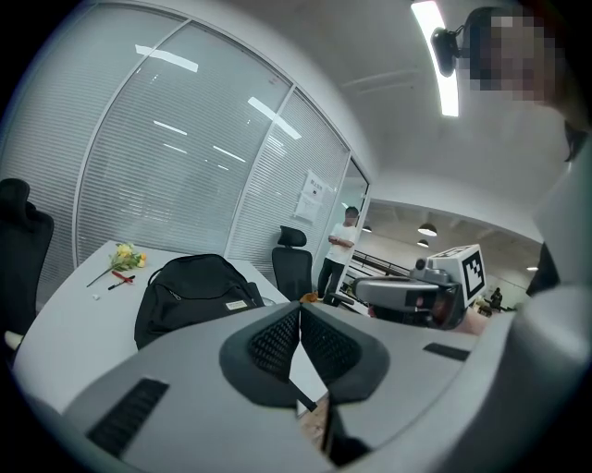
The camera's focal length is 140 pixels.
### distance camera pixel (335, 271)
6.7 feet

### In this image, which is closer: pixel (355, 212) or pixel (316, 203)?
pixel (316, 203)

### Let me know whether pixel (178, 300) is farther from the camera than 0.46 feet. Return a boolean.
true

### Tell me by how much pixel (398, 156) is farther from the camera than pixel (271, 270).
2.6 feet

### Can you measure pixel (316, 203) to pixel (178, 300)?
4.6 feet

### If I'm looking through this camera, how far away is pixel (284, 167)?
3.7 feet

